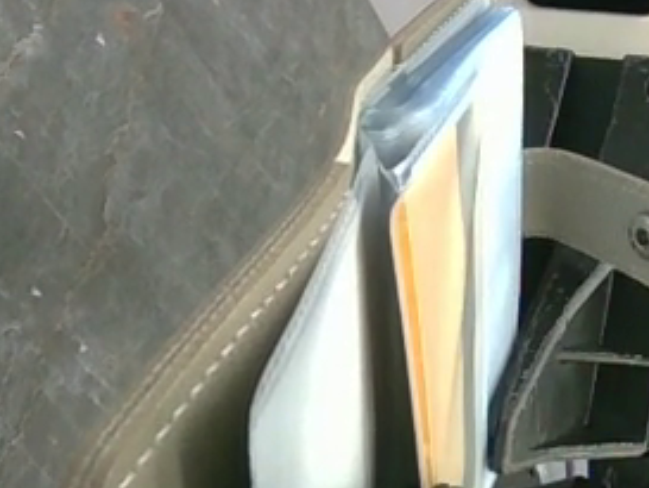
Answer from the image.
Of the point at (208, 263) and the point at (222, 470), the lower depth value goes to the point at (222, 470).
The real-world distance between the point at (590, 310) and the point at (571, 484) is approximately 11.0 in.
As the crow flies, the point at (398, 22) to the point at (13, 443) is 18.8 in.
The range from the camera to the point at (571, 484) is 19.3 in.
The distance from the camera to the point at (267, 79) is 20.7 in.
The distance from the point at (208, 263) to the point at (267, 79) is 5.2 in.
